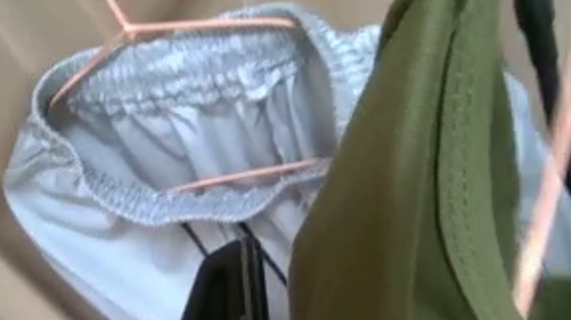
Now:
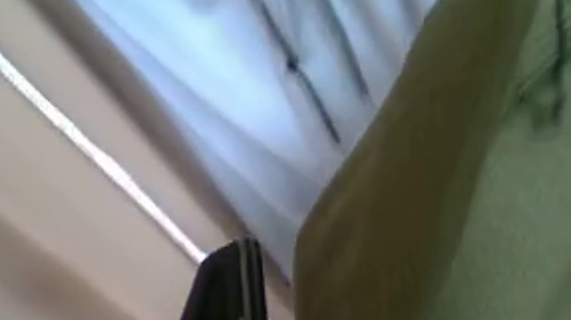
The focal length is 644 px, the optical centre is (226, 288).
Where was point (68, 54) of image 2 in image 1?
[52, 312]
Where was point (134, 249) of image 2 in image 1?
out of view
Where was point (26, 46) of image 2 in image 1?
[16, 309]
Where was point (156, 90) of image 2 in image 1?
out of view
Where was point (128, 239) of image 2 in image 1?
out of view
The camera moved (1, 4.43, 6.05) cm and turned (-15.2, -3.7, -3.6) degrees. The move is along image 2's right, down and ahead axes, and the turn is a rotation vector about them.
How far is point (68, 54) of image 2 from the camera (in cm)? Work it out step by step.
Same point in image 1: (52, 312)
Lens distortion: small
Corrected for the turn = (52, 312) rotated by (15.2, 3.7, 3.6) degrees = (96, 130)
Disparity in y = 130 - 54 = 76 px
Pixels from centre = 130 - 288 = -158 px
Depth = (focal length * move down - pixels from centre * move ahead) / disparity = (644 * 4.43 - (-158) * 6.05) / 76 = (2852.92 - (-955.9)) / 76 = 3808.82 / 76 = 50.1 cm
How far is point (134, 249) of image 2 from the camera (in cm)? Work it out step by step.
Same point in image 1: out of view, so can't triangulate
Estimated depth ~ 67.5 cm
